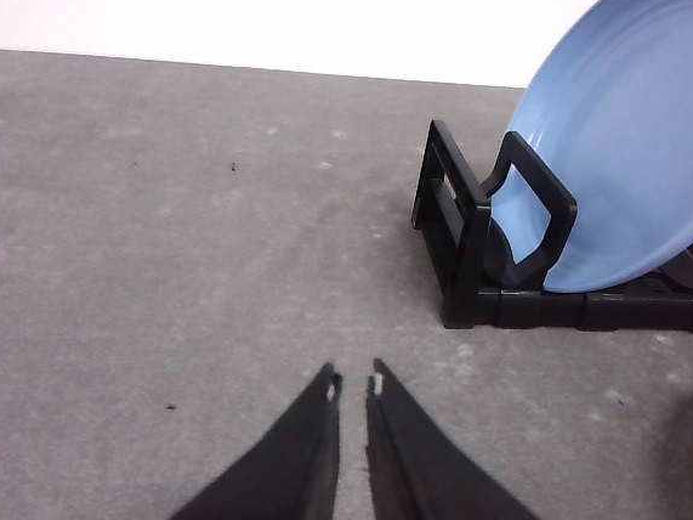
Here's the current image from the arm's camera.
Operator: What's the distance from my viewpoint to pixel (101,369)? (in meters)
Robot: ~0.27 m.
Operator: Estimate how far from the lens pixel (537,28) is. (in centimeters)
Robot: ~68 cm.
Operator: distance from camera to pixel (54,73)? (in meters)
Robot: ~0.61 m.
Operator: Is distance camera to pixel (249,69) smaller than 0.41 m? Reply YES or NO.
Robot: NO.
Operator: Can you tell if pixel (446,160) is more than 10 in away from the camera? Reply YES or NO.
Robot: YES.
